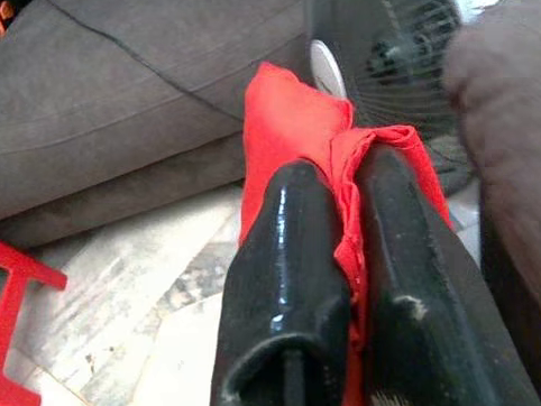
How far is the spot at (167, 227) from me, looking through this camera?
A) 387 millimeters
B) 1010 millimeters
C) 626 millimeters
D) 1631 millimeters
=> B) 1010 millimeters
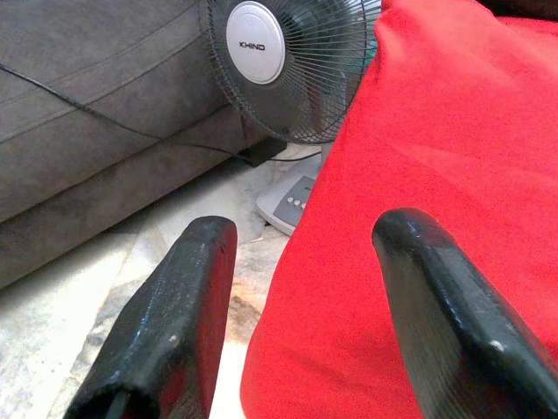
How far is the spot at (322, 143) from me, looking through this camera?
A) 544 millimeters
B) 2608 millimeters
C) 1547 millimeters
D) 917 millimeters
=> A) 544 millimeters
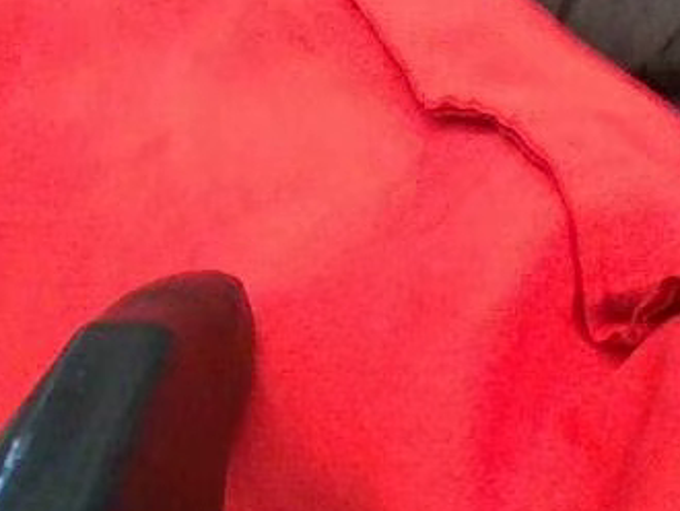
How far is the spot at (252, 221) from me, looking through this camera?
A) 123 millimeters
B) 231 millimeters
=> A) 123 millimeters
